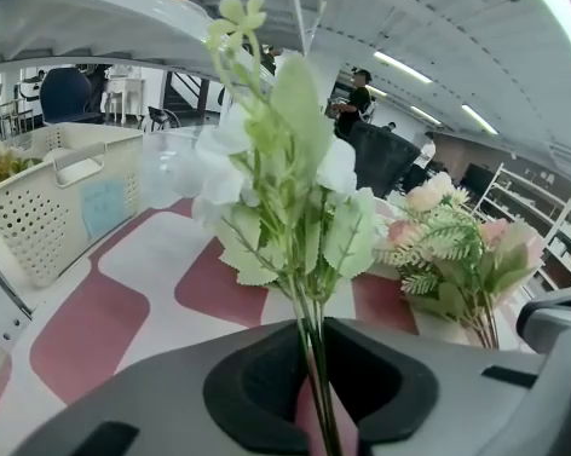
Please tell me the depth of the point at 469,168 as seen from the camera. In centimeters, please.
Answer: approx. 318.0 centimeters
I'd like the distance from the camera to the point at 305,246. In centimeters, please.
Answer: approx. 11.1 centimeters
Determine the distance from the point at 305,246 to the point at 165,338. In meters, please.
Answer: approx. 0.103 meters
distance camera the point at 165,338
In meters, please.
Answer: approx. 0.092 meters
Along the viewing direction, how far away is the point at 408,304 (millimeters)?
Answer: approx. 152 millimeters
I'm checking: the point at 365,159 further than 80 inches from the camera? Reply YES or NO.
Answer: NO
